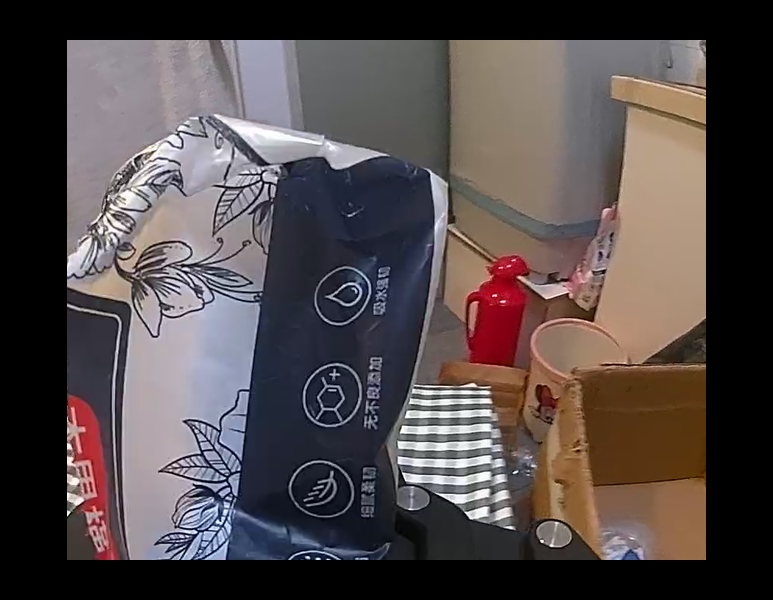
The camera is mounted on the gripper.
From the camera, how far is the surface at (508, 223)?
1201 millimetres
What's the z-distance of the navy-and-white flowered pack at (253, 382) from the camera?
68 millimetres
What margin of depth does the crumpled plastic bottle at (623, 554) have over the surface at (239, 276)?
239 millimetres
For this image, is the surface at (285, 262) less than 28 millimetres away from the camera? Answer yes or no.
no
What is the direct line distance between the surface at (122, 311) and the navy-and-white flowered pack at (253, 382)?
22 millimetres
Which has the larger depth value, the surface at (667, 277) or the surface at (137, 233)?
the surface at (667, 277)
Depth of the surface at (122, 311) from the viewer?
62 millimetres
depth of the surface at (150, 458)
61 millimetres
